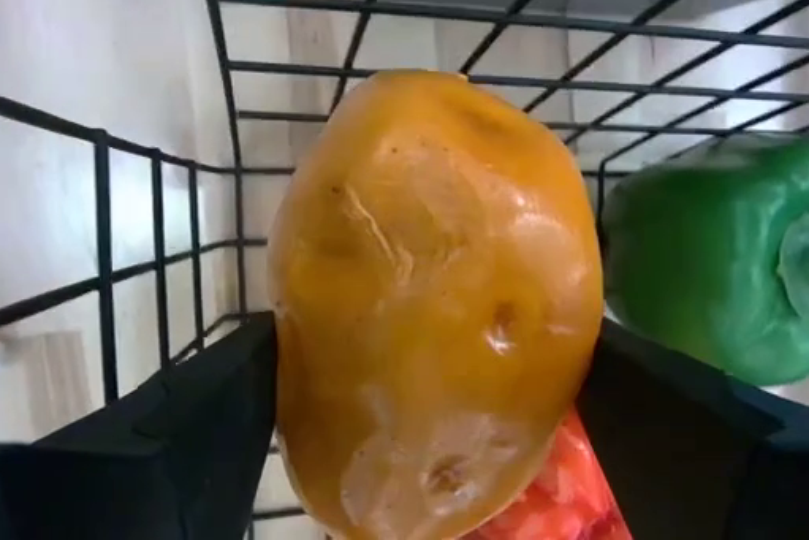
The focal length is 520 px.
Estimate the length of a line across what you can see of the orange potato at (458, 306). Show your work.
Physical size ≈ 5.5 cm
Edges: (276, 314), (602, 301)
Size in pixels = √((602 − 276)² + (314 − 301)²) = 326 px
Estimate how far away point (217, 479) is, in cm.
7.1
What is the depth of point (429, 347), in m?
0.080
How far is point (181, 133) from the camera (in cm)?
17.2
